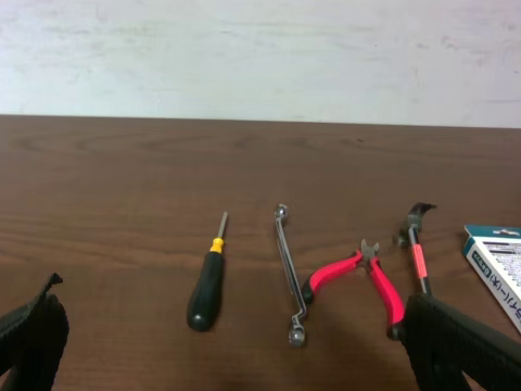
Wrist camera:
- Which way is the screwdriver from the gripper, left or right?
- Left for the screwdriver.
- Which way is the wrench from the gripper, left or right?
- Right for the wrench.
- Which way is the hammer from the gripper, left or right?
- Right for the hammer.
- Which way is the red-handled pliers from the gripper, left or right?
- Right for the red-handled pliers.
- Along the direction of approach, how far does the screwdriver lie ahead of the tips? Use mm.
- 143 millimetres more.
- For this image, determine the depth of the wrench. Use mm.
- The depth is 262 millimetres.
